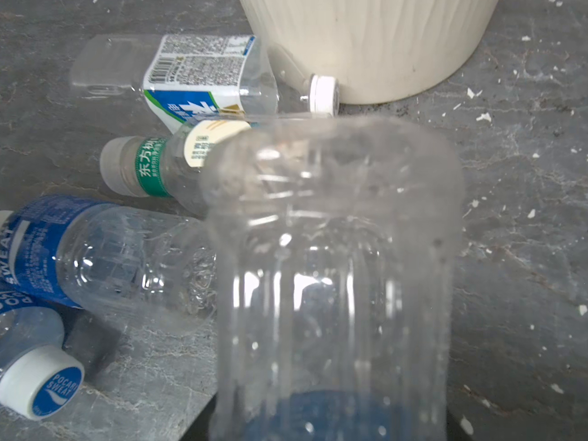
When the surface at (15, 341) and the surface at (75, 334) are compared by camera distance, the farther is the surface at (75, 334).
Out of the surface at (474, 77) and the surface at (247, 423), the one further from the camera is the surface at (474, 77).
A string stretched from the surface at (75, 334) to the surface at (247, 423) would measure 211 millimetres.
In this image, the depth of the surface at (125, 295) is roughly 170 millimetres.
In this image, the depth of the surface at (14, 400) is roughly 175 millimetres.
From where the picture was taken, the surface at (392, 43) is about 195 millimetres away.
